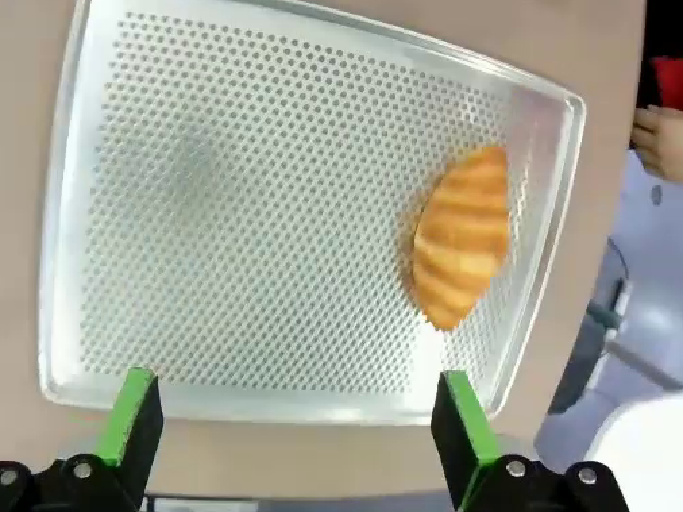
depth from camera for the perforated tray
It's about 32.6 centimeters away.

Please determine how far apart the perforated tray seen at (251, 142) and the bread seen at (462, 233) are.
The distance is about 15.9 centimeters.

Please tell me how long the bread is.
About 13.2 centimeters, I think.

